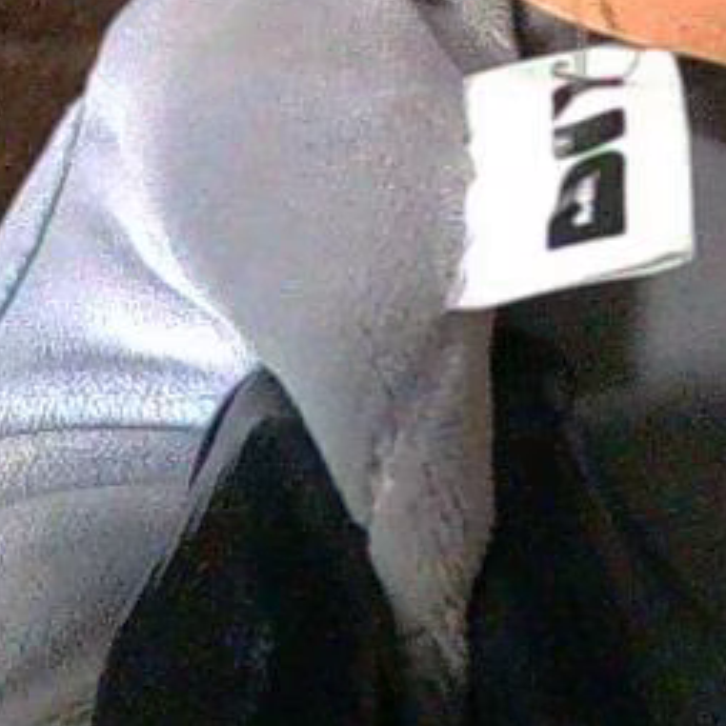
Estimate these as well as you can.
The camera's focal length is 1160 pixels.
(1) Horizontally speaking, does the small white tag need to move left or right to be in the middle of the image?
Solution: left
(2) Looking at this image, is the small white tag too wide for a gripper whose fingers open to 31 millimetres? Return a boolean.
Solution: false
